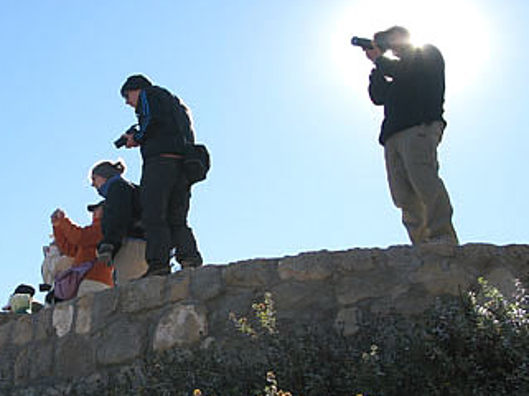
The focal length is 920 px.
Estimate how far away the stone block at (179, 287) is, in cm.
595.7
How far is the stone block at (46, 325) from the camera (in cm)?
660.2
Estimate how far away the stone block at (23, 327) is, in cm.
677.0
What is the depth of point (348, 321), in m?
5.279
